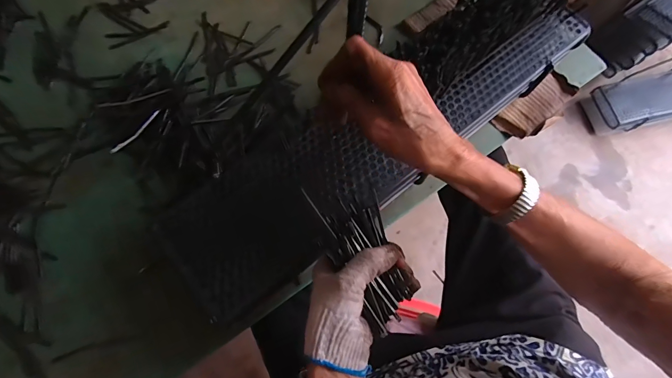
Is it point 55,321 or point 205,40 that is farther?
point 205,40

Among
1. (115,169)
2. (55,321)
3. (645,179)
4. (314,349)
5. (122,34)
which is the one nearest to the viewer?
(314,349)

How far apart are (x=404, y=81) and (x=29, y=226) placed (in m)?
0.49

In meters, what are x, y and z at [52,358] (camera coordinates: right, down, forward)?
(-0.328, 0.196, 0.398)

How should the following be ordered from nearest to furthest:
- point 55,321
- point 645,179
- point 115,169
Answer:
point 55,321
point 115,169
point 645,179

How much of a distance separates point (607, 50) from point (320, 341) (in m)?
1.56

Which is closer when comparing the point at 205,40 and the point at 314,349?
the point at 314,349

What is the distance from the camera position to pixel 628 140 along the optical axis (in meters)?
1.31

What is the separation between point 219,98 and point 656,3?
1.30m

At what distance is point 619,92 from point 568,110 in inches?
6.72

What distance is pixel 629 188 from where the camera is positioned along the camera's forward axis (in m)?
1.17

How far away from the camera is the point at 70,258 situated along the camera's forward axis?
0.44 meters

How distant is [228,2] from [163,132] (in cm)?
25.4

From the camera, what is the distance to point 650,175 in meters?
1.19

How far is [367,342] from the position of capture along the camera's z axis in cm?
32.2

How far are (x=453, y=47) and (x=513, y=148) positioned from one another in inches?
35.76

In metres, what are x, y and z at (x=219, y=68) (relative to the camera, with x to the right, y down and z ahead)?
(-0.176, -0.182, 0.533)

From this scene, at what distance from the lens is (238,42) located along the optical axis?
55.6 centimetres

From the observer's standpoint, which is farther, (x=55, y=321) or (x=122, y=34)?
(x=122, y=34)

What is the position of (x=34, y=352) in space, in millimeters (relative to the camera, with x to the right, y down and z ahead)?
(-352, 190, 401)

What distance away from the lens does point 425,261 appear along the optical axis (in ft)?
3.43

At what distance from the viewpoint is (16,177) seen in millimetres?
466

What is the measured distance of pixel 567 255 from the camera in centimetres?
32.6
